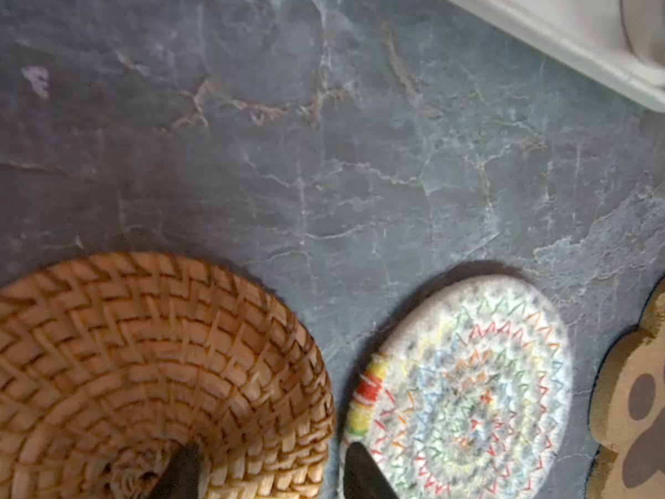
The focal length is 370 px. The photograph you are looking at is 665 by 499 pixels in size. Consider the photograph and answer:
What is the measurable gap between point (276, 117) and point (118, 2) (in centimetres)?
4.1

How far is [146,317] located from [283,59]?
68 mm

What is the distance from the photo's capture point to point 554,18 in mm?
132

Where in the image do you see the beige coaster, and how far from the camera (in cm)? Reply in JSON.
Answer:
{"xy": [461, 411], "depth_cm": 13.7}

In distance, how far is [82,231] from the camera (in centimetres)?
7.5

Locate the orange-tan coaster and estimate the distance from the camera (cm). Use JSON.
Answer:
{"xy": [99, 416], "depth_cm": 7.9}

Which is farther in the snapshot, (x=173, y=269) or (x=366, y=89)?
(x=366, y=89)

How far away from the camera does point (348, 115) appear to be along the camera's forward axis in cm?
10.4

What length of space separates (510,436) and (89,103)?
172 millimetres

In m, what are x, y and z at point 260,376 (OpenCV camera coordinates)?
(-0.020, 0.032, 0.098)

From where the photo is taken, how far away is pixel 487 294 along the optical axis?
0.131m

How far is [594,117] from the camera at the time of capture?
6.12 inches

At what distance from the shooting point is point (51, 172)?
0.232ft

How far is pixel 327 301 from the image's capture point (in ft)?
0.364

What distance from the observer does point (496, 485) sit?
0.154 metres

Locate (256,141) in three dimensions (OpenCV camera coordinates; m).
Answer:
(-0.020, -0.025, 0.092)

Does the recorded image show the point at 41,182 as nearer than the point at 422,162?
Yes

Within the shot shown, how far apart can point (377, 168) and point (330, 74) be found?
28mm

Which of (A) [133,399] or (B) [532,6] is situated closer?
(A) [133,399]
